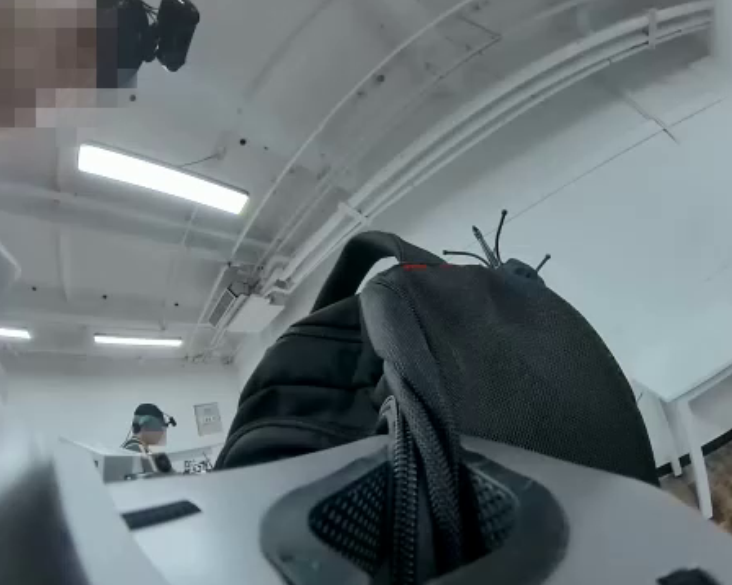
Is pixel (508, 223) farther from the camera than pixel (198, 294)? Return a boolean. false
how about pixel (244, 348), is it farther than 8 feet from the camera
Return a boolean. true
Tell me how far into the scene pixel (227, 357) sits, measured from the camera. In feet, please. 16.3 feet
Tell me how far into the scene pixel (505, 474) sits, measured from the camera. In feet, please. 0.2 feet
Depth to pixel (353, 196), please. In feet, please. 6.5 feet
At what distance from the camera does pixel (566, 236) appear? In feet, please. 4.4 feet
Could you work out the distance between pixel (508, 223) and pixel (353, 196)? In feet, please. 4.1 feet
